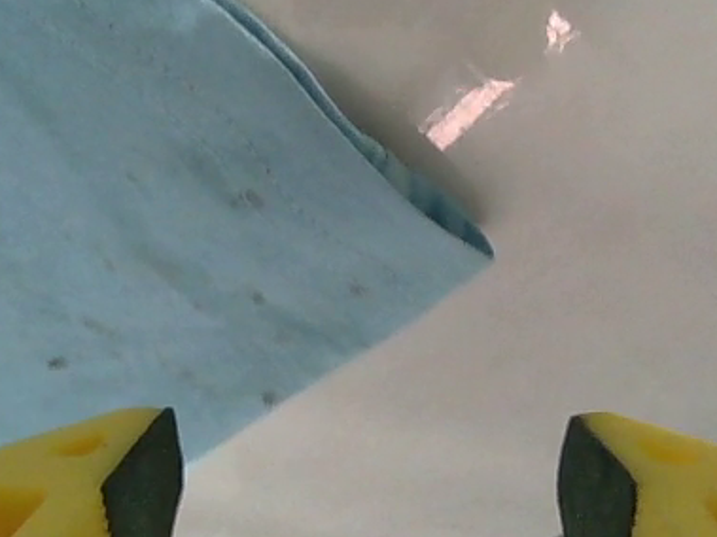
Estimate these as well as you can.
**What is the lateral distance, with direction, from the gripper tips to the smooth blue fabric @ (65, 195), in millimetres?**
left by 56 mm

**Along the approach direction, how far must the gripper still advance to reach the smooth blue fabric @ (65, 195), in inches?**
2.0 in

